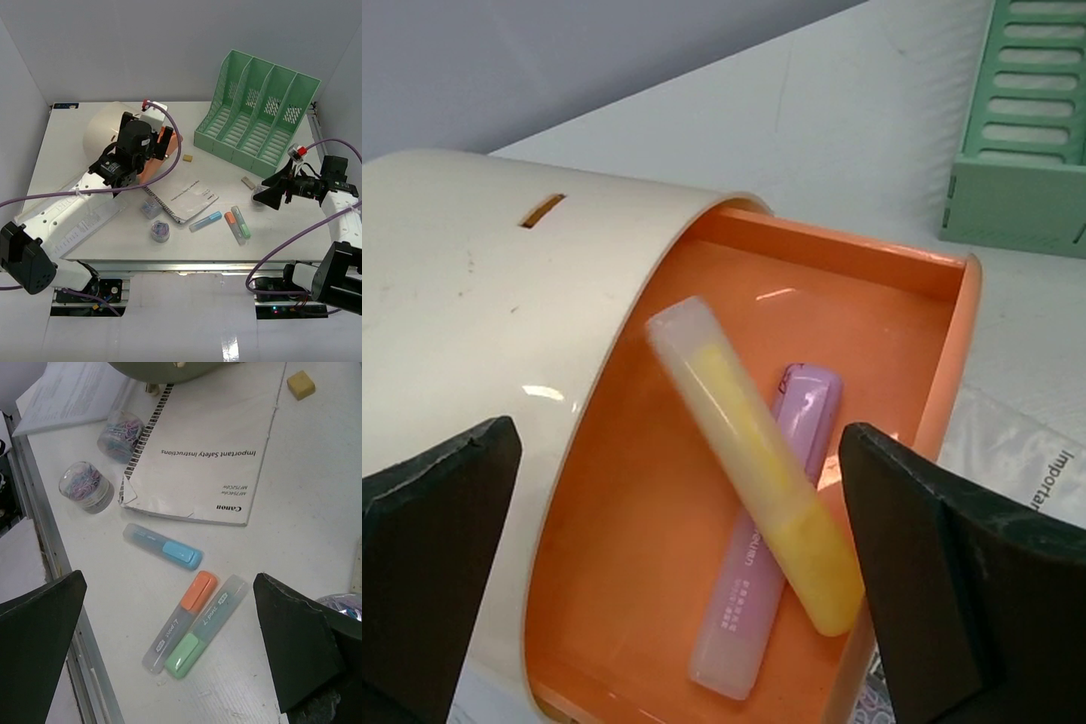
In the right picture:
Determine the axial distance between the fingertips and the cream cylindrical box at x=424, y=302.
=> Around 6.2 cm to go.
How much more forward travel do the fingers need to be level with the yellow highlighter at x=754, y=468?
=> The yellow highlighter at x=754, y=468 is 1.5 cm ahead.
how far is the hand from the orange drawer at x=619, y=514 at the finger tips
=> Looks like 8.9 cm.
